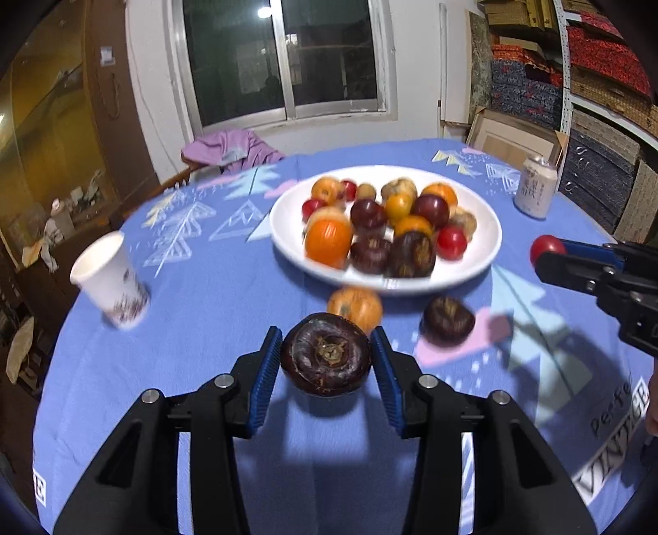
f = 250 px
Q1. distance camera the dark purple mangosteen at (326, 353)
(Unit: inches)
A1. Roughly 4.3in

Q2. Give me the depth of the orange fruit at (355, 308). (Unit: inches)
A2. Roughly 6.6in

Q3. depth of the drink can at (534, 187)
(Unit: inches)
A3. Roughly 10.4in

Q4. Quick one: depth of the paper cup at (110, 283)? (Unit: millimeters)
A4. Roughly 172mm

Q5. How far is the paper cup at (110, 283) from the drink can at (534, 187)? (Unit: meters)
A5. Roughly 0.535m

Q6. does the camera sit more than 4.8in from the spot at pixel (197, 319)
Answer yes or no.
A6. Yes

